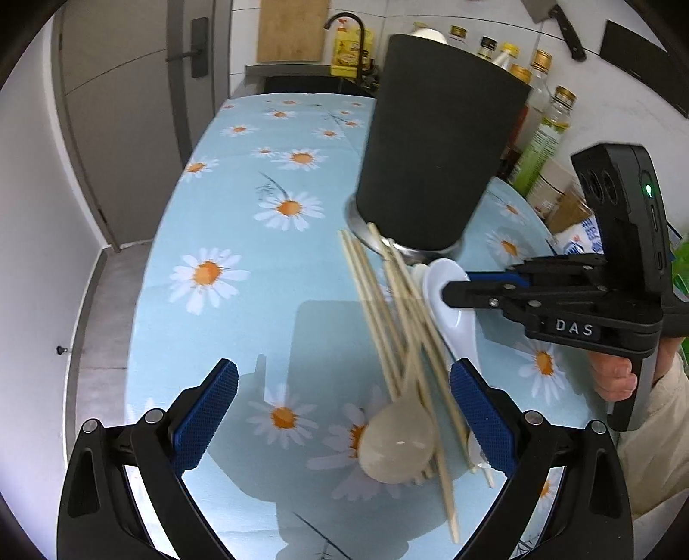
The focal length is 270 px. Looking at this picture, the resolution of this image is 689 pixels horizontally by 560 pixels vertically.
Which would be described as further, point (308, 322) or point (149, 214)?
point (149, 214)

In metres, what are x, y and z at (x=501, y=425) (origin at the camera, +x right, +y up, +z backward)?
(0.048, -0.042, -0.064)

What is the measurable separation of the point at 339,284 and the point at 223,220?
0.397 feet

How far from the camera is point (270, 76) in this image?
0.725 metres

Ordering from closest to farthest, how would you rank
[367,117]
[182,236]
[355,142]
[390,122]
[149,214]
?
[390,122], [182,236], [355,142], [367,117], [149,214]

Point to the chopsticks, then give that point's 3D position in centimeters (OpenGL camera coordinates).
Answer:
(384,311), at (2.5, -1.5, -17.8)

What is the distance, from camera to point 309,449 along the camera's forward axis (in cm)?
12.0

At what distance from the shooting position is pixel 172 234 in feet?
0.638

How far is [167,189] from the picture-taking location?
1.062 m

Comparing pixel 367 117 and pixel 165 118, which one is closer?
pixel 367 117

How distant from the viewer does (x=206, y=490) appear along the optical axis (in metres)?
0.095

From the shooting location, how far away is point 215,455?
0.108 metres

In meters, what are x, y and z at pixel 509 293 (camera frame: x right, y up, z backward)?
(0.095, -0.003, -0.134)

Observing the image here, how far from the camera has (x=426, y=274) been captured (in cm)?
17.9

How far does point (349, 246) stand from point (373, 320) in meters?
0.068

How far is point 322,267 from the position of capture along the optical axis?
0.195 meters

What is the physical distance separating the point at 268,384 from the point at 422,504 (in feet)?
0.366

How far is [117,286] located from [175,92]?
3.434 ft
